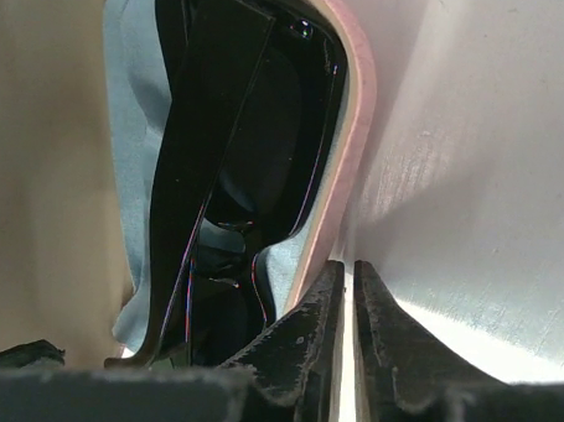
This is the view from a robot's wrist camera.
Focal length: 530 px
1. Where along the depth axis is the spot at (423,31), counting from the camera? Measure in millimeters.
114 millimeters
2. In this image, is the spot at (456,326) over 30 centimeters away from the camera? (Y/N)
N
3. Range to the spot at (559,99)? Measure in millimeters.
101 millimeters
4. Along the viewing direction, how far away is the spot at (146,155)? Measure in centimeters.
13.0 centimeters
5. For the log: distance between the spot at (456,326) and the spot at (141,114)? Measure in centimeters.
9.5 centimeters
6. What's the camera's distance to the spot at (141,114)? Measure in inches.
5.0 inches
